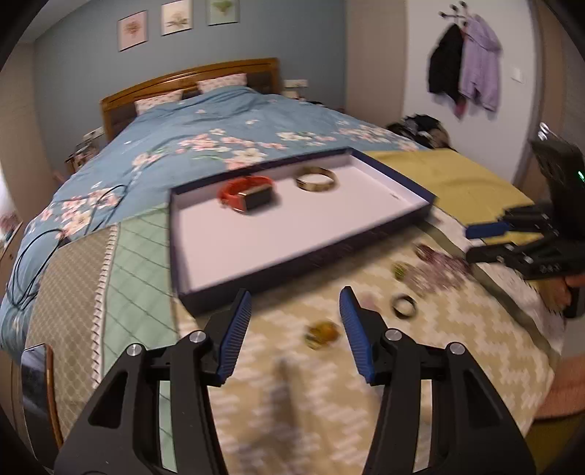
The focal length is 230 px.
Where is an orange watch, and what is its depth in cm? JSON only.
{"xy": [246, 193], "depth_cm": 25.2}
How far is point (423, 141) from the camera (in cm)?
134.6
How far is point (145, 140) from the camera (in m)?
0.77
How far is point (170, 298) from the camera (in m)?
0.17
